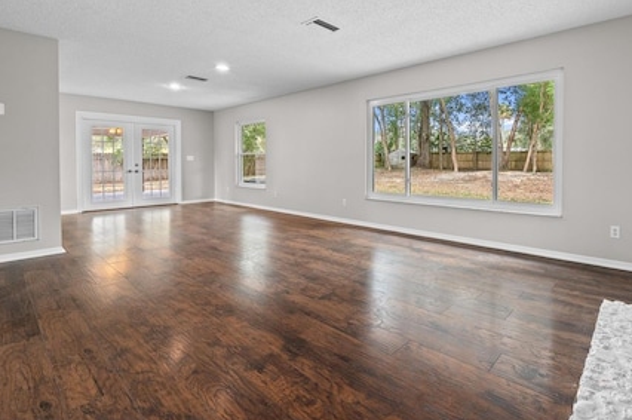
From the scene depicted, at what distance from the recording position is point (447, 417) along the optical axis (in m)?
1.41

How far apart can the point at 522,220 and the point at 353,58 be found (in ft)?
9.50

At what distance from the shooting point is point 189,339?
7.24 ft

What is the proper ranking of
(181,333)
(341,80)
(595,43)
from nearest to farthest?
1. (181,333)
2. (595,43)
3. (341,80)

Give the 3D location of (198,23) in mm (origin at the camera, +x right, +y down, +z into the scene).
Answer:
(-1118, -1867, 3371)

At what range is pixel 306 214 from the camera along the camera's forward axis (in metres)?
6.60

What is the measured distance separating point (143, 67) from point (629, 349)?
604 cm

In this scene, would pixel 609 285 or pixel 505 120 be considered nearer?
pixel 609 285

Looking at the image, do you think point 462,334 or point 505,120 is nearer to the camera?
point 462,334

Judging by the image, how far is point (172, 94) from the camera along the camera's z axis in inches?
274

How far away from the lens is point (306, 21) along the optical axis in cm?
315

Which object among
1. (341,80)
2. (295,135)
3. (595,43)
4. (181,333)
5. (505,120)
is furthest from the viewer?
(295,135)

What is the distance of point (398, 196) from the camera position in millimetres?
4986

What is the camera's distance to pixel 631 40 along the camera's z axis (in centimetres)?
253

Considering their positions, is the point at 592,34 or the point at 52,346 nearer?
the point at 52,346

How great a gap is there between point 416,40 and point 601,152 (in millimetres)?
2234

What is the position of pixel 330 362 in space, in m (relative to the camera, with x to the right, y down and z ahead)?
(0.10, 0.76, 1.85)

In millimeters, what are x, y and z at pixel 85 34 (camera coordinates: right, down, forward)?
(-2395, -1907, 3861)

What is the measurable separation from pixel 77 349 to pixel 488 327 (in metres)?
2.36

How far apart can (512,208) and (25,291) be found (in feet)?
15.1

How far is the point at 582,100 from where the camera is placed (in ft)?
9.62

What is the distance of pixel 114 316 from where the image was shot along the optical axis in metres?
2.58

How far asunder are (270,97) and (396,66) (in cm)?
323
